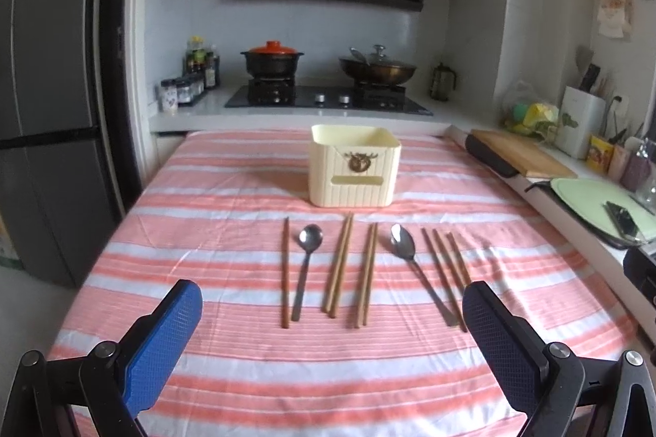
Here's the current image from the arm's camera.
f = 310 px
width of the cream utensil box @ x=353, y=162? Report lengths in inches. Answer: 6.3 in
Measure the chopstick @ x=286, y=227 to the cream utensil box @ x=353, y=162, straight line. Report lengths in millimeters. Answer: 160 mm
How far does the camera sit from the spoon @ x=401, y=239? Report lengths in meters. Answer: 0.479 m
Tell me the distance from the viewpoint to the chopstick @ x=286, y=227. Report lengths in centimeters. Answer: 51.1 cm
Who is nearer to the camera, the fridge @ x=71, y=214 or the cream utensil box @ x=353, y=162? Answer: the cream utensil box
